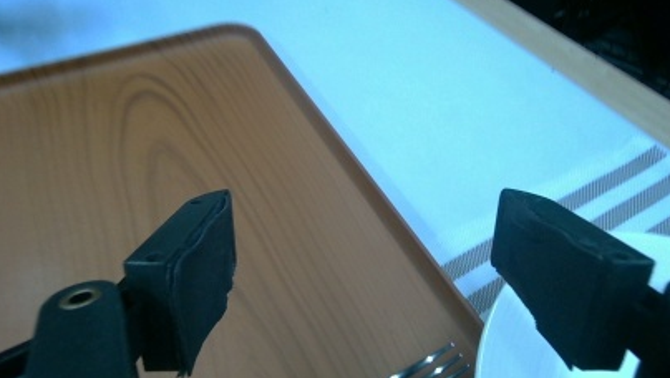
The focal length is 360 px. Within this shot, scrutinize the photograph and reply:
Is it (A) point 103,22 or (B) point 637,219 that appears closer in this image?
(B) point 637,219

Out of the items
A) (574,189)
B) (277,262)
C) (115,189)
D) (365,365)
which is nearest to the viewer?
(365,365)

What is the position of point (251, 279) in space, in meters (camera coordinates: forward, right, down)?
(0.210, -0.049, 0.053)

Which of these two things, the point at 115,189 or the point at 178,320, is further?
the point at 115,189

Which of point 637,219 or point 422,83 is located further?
point 422,83

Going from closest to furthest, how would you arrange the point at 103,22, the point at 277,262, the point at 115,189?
the point at 277,262, the point at 115,189, the point at 103,22

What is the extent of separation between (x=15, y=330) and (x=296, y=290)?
14.6 centimetres

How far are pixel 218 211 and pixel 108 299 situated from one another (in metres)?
0.030

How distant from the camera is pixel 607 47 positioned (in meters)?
1.569

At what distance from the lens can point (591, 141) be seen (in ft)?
0.974

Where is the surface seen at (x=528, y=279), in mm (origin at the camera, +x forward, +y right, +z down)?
(83, 44, 21)

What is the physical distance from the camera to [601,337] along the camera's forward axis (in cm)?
6.7

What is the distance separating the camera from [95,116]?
0.280 m

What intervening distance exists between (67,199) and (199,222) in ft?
0.709

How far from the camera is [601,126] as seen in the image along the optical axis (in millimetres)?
309

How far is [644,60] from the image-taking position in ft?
4.761

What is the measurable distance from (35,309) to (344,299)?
0.168m

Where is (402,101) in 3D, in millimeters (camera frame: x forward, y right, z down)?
(314, 58, -76)

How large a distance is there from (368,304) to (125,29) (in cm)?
35.8

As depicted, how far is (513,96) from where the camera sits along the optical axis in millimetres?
327

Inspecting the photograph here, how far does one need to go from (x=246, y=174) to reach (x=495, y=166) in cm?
18.6

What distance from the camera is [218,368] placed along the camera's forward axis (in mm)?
181

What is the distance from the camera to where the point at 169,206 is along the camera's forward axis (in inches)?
9.26
